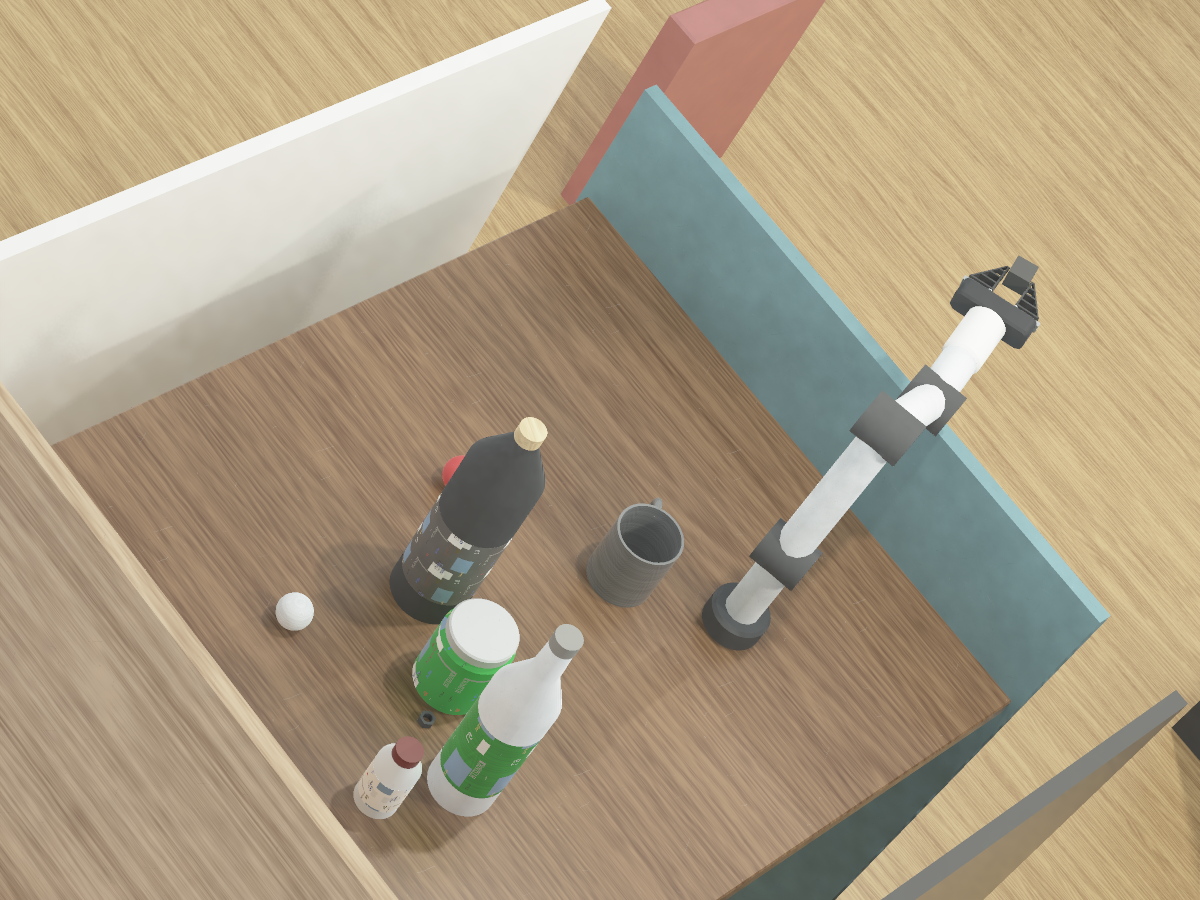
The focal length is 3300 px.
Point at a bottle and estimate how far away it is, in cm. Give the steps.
Position in the image: (471, 523)
Edges: (440, 495), (509, 541)
Apparent span = √((509 − 440)² + (541 − 495)²) = 83 px
Real span ≈ 8.7 cm
Distance = focal length × real span ÷ apparent span = 3300 × 8.7 ÷ 83 = 345.9 cm
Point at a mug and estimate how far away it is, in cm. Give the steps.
Position in the image: (635, 554)
Edges: (602, 598), (666, 513)
Apparent span = √((666 − 602)² + (598 − 513)²) = 106 px
Real span ≈ 11.8 cm
Distance = focal length × real span ÷ apparent span = 3300 × 11.8 ÷ 106 = 367.4 cm
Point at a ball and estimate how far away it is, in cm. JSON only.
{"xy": [294, 611], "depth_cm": 341.7}
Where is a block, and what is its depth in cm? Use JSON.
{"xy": [1020, 275], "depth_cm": 373.5}
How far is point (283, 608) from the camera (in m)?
3.42
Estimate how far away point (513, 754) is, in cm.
330.2
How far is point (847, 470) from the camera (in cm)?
345.5
